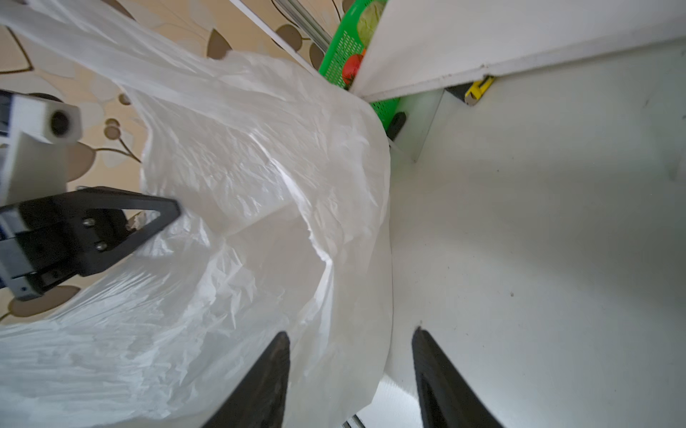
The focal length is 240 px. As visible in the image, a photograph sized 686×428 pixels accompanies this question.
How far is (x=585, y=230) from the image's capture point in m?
0.23

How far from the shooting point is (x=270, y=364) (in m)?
0.08

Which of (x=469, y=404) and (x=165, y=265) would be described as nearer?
(x=469, y=404)

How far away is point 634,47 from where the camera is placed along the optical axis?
12.7cm

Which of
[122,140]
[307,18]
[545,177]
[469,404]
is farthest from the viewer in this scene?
[307,18]

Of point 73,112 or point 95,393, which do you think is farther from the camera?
point 73,112

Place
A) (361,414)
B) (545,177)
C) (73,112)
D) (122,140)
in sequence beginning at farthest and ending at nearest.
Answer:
(122,140) → (361,414) → (545,177) → (73,112)

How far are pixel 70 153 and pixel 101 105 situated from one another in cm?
11.3

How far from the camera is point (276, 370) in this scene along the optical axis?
8.2 centimetres

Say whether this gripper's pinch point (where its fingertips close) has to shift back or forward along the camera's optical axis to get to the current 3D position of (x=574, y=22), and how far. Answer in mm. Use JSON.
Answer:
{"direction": "forward", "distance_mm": 49}

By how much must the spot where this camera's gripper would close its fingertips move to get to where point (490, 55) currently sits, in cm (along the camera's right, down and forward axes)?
(10.4, -15.7, 8.5)

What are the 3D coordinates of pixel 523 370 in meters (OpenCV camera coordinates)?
(0.162, 0.145, 0.227)

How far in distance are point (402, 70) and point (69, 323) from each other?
1.145 feet

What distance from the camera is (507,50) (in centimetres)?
17.0

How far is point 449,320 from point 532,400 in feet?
0.30

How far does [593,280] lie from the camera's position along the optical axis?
0.21m

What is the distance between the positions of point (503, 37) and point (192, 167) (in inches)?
11.03

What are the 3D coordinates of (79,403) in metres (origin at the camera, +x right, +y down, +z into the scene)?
(-0.203, 0.136, 0.178)

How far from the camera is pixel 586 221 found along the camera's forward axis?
0.762 ft

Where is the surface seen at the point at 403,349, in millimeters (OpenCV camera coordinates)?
(67, 175, 316)

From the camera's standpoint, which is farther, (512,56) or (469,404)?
(512,56)

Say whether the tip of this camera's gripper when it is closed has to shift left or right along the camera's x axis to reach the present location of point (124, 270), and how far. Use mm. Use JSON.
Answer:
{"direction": "left", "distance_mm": 197}

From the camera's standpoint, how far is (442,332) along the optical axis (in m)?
0.29

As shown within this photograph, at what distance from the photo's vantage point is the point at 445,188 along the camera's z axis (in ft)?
1.16

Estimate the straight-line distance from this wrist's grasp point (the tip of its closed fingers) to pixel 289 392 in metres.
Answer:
0.15

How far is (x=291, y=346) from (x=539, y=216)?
0.28m

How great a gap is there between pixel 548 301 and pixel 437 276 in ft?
0.38
